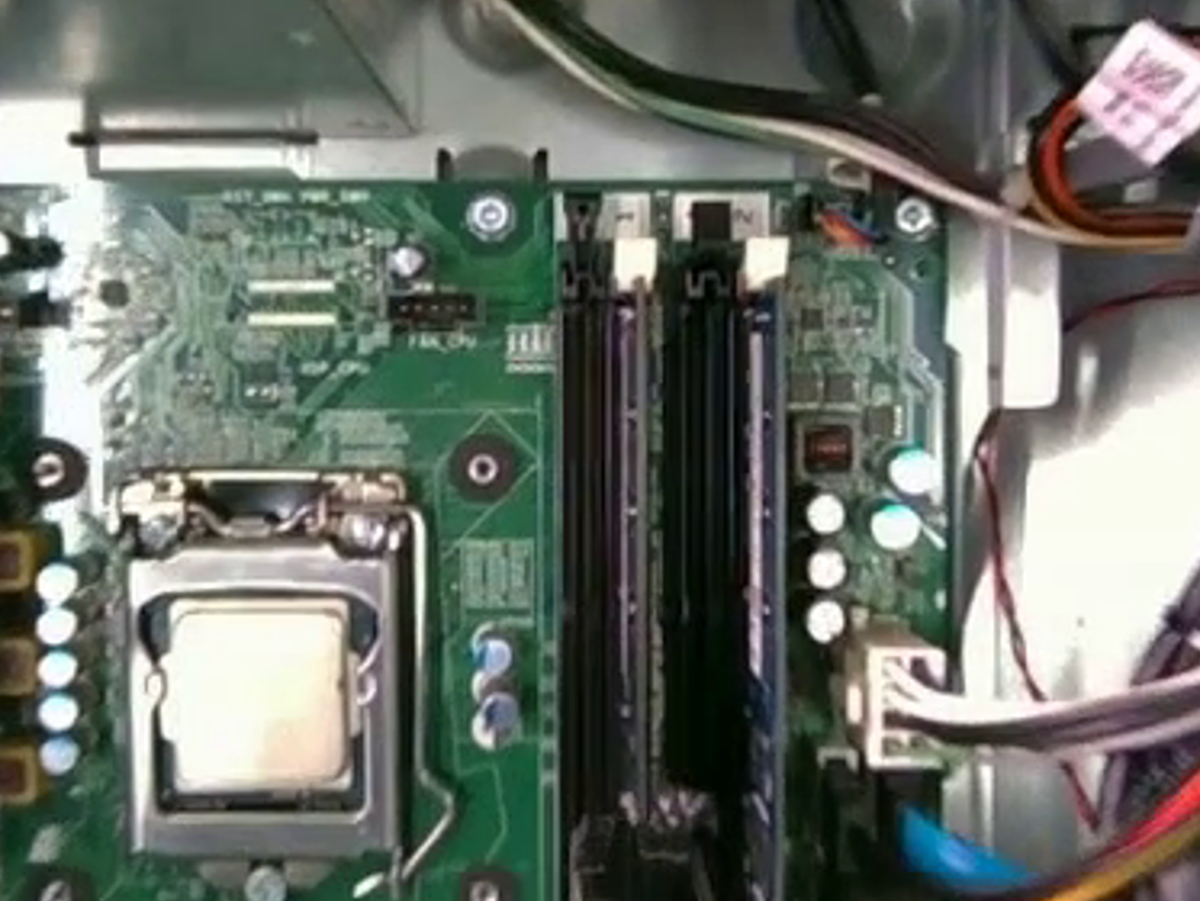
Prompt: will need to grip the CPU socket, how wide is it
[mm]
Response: 47

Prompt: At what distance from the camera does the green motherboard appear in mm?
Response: 220

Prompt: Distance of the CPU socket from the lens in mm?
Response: 216

